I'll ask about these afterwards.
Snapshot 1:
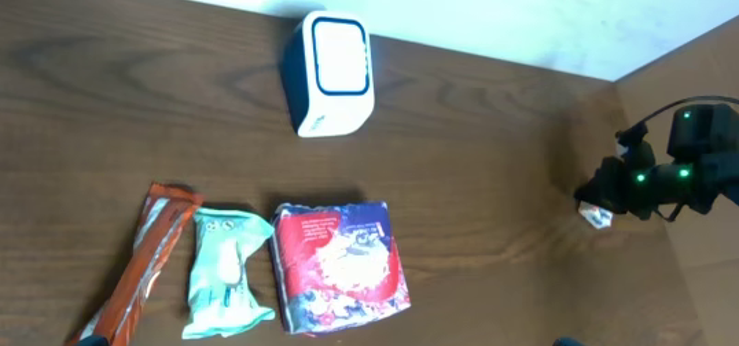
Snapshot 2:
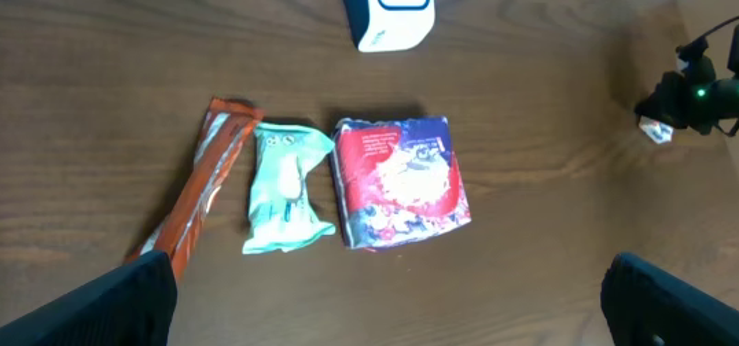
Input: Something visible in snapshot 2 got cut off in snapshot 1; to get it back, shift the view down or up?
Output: Down
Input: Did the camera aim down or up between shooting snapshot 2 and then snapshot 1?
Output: Up
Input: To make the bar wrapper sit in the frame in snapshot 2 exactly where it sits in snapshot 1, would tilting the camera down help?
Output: No
